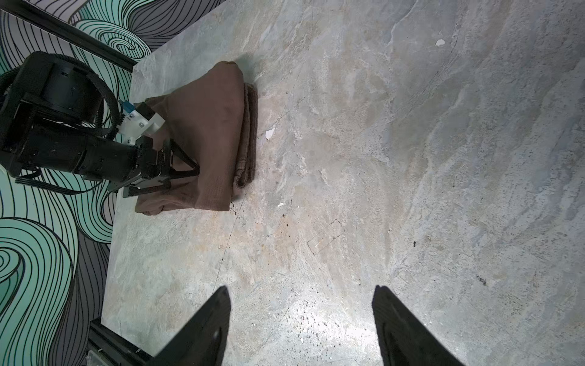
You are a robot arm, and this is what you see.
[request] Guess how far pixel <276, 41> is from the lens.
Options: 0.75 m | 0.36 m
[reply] 0.36 m
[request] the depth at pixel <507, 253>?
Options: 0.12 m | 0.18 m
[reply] 0.18 m
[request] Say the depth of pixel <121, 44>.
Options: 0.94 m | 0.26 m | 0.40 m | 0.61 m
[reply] 0.61 m
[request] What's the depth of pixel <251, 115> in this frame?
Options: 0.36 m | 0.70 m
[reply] 0.36 m
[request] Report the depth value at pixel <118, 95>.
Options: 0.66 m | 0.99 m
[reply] 0.66 m
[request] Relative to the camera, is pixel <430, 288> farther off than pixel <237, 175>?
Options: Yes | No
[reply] No
